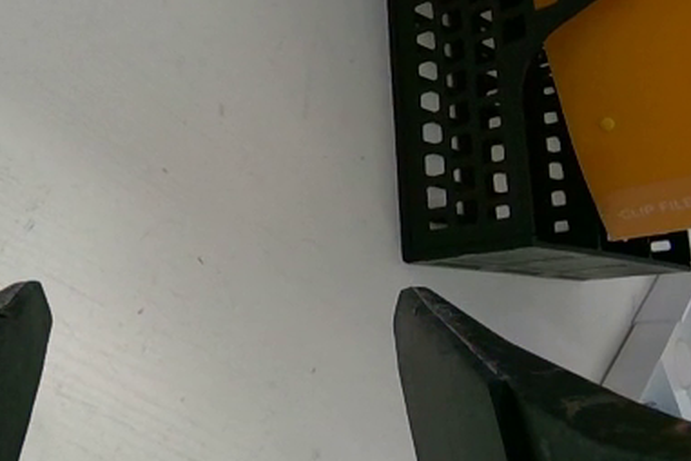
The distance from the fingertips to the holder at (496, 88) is 0.36m.
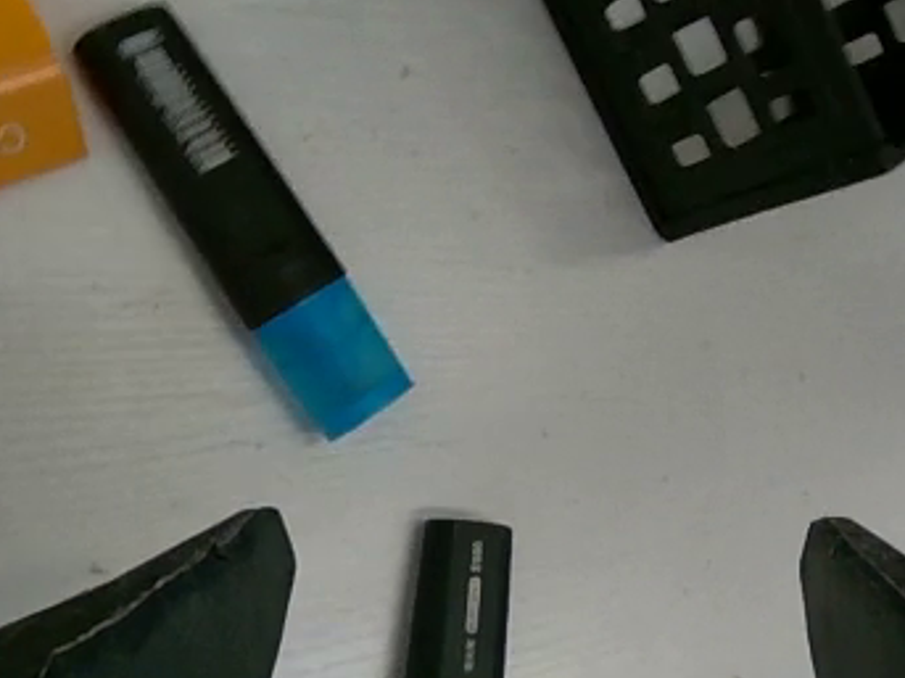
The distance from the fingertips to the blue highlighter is 0.13m.
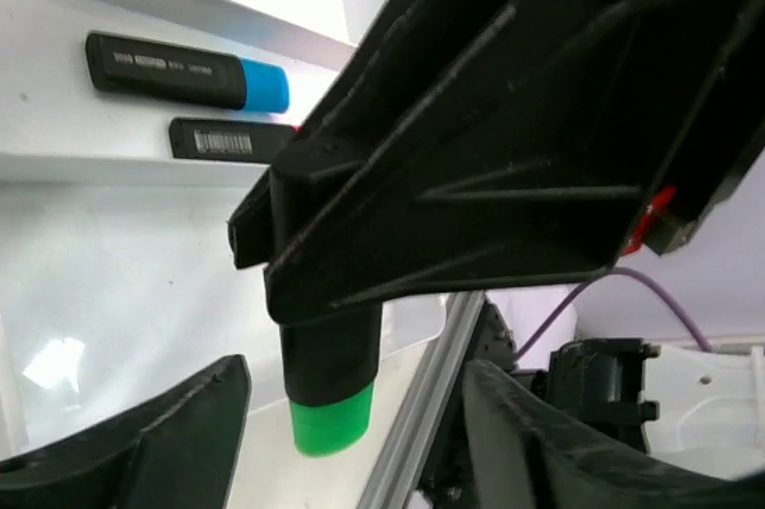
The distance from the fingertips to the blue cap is 0.19m.
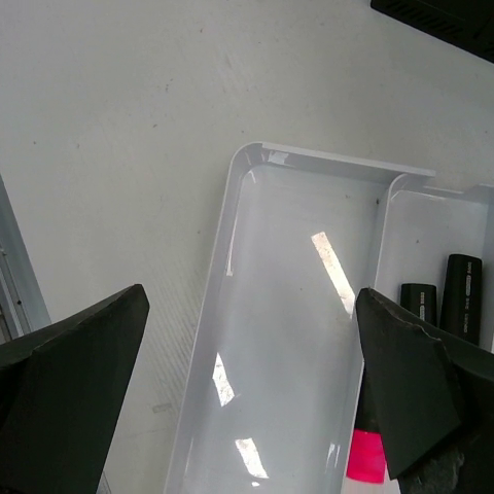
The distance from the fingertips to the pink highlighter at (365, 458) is 0.18m.
